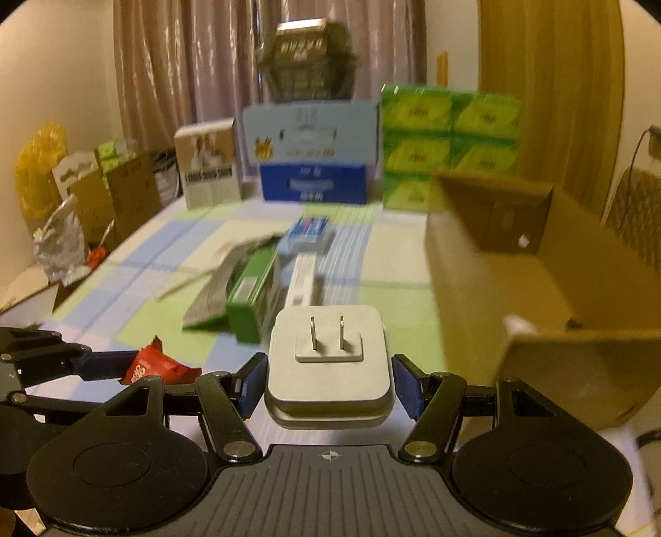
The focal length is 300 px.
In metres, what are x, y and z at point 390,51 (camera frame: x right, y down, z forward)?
(0.287, -1.106, 1.132)

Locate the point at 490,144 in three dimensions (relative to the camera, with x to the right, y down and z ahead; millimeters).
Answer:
(292, -256, 464)

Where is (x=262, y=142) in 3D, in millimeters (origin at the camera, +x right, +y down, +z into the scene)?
(-135, -292, 571)

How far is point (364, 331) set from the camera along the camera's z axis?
131 millimetres

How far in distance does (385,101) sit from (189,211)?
1.574 feet

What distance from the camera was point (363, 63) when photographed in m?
1.209

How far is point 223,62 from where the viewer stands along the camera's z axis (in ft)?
4.064

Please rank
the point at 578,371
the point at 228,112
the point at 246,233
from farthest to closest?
the point at 228,112, the point at 246,233, the point at 578,371

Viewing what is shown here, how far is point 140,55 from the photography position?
120.5cm

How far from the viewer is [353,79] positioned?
1.662 ft

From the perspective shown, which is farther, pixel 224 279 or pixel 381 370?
pixel 224 279

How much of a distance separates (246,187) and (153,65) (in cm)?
142.4

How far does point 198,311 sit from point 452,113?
51.2 cm

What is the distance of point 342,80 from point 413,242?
0.337 meters

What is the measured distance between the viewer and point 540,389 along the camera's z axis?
158 mm

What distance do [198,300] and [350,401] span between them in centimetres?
28.6

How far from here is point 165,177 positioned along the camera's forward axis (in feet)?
4.563

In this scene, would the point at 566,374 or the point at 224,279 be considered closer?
the point at 566,374

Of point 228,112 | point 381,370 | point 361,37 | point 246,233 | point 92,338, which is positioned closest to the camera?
point 381,370

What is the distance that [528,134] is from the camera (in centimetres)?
60.8

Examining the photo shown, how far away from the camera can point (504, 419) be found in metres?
0.062

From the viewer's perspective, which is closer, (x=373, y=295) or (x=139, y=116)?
(x=373, y=295)

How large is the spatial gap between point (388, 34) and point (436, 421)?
63.11 inches
